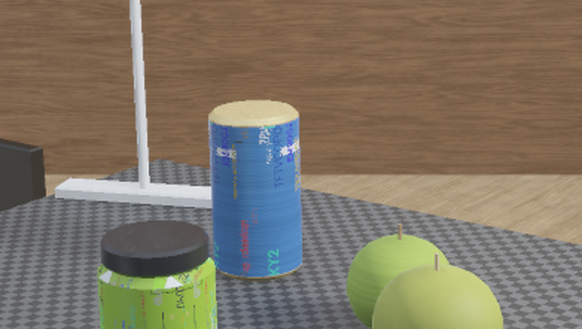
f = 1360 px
the jar at [158, 311]-the can at [255, 189] closer to camera	the jar
range to the point at [360, 274]	87 centimeters
depth reading for the point at [232, 265]	99 centimeters
farther from camera (the point at [139, 87] vs the point at [451, 288])	the point at [139, 87]
the point at [552, 311] camera depth	93 centimeters
the point at [130, 198] depth (from camera)	118 centimeters
Distance (the jar at [158, 311], the can at [255, 189])	21 centimeters
